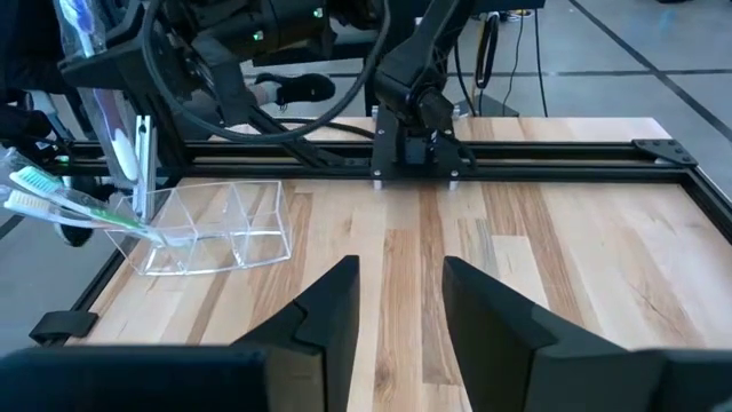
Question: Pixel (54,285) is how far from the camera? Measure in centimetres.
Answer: 44.0 centimetres.

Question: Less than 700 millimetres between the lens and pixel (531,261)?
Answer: Yes.

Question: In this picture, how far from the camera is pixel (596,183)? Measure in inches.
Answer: 20.3 inches.

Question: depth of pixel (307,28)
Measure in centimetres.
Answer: 30.8 centimetres.

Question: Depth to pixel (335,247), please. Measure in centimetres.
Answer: 45.4 centimetres.

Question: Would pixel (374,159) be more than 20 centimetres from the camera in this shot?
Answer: Yes.

